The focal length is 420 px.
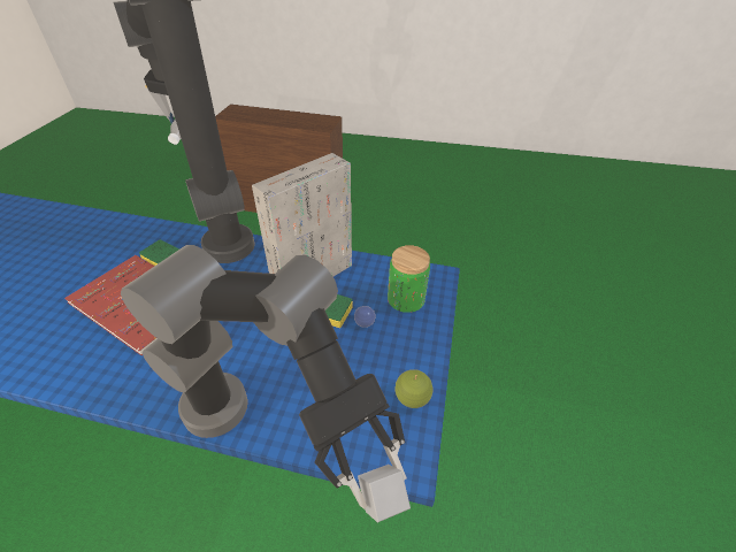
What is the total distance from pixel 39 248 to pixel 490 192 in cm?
246.7

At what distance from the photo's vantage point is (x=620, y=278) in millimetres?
2201

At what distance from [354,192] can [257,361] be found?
212.2 centimetres

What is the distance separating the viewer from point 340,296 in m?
0.867

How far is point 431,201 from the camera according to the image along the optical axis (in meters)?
2.707

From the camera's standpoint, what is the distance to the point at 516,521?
4.430ft

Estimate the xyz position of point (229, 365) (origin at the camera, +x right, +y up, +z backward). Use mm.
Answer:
(-257, -165, -771)

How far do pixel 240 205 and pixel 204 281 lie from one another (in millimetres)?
476

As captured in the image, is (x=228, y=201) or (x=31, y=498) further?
(x=31, y=498)

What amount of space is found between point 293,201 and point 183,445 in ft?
3.933

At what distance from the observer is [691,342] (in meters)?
1.900

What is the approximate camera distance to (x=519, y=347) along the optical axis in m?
1.860

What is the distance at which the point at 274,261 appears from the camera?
0.824m

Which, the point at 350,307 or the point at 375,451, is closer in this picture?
the point at 375,451

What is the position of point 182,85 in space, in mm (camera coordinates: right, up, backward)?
(-307, 314, -687)

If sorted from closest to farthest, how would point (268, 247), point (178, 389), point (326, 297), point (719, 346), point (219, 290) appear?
point (219, 290)
point (326, 297)
point (178, 389)
point (268, 247)
point (719, 346)

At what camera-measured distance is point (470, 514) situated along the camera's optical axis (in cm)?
136.3
